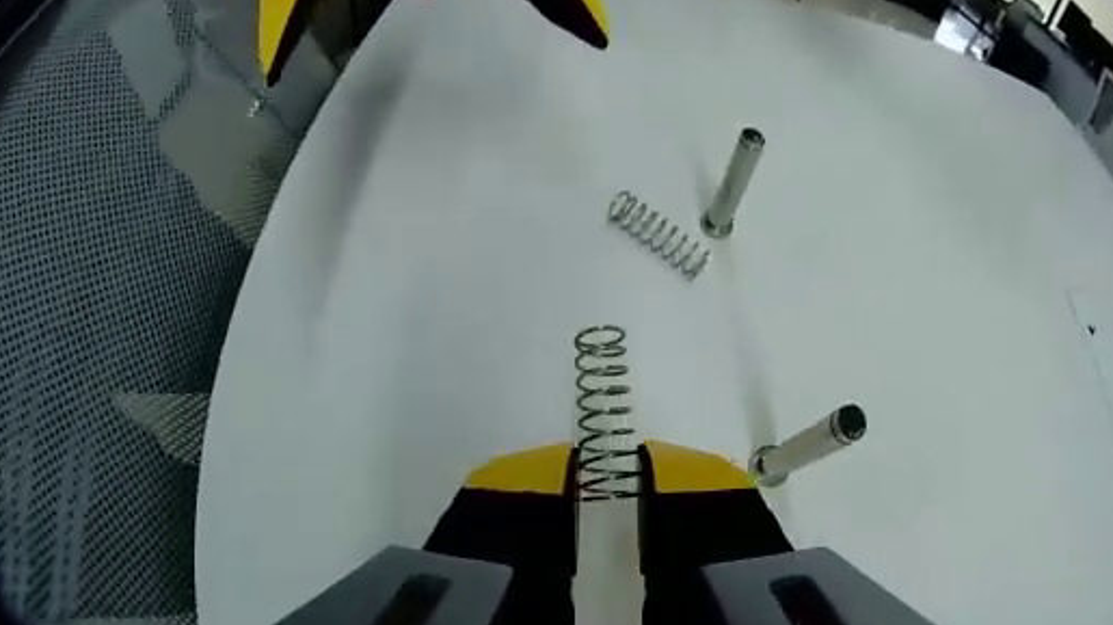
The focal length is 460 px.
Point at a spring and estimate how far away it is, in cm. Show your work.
Location: (645, 223)
Endpoints: (612, 200), (702, 267)
Apparent span = sqrt((702 - 612)^2 + (267 - 200)^2) = 112 px
Physical span ≈ 5.6 cm
Depth = focal length * physical span / apparent span = 460 * 5.6 / 112 = 23.0 cm
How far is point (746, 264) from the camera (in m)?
0.216
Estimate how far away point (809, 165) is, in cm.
27.4
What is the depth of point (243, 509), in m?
0.116
